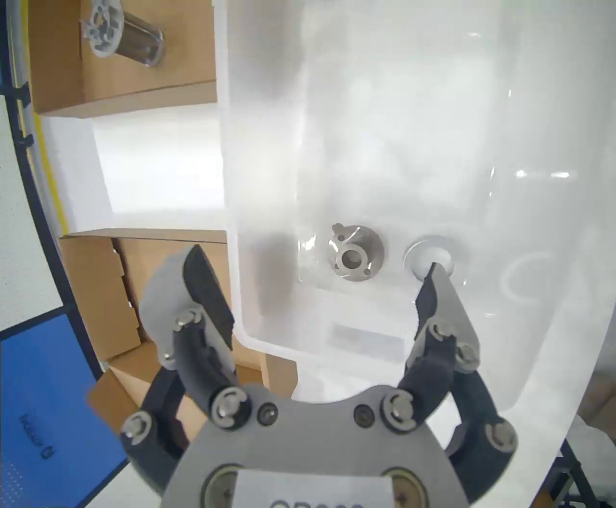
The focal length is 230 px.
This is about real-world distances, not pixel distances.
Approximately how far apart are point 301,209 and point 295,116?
8.6 centimetres

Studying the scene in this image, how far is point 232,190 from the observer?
156mm

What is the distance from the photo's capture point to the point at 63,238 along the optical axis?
0.28m

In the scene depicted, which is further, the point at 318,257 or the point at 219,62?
the point at 318,257

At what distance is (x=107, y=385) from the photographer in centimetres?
33.8

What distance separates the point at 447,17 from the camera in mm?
155

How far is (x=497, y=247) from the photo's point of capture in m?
0.19

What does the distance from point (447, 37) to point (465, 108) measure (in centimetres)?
5.5

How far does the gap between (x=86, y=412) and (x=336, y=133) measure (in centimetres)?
185.1

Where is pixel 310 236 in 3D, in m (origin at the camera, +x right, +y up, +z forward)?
(0.008, 0.020, 0.239)

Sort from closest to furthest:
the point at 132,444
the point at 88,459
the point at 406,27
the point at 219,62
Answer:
1. the point at 132,444
2. the point at 219,62
3. the point at 406,27
4. the point at 88,459

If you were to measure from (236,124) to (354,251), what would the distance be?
140 mm

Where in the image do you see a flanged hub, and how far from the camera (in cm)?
(355, 257), 21.5 cm

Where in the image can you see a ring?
(415, 250)

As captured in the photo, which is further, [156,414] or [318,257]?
[318,257]

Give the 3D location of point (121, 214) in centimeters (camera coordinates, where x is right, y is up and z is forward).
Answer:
(-25.7, 5.8, 31.5)

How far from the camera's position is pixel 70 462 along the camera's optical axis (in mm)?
1086

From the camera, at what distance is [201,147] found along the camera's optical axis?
0.812ft

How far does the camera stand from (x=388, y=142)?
194 mm
